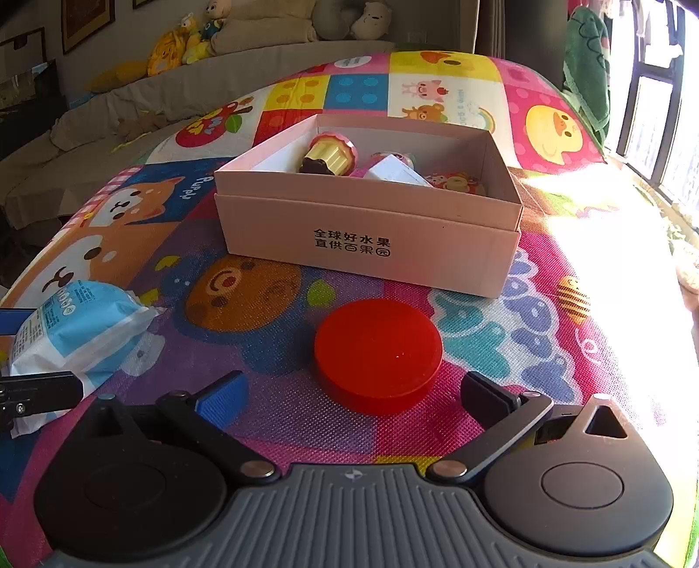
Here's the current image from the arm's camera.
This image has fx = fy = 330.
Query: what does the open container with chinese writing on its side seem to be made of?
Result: cardboard
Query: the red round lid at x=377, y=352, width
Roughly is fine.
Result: 0.06 meters
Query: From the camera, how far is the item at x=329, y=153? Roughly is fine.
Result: 0.30 meters
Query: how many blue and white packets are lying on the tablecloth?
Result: there is one blue and white packet.
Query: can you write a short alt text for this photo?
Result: a robot gripper faces a red disc and an open pink box on a colorful cartoon tablecloth, with a sofa in the background.
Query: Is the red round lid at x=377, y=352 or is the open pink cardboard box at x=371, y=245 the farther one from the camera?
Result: the open pink cardboard box
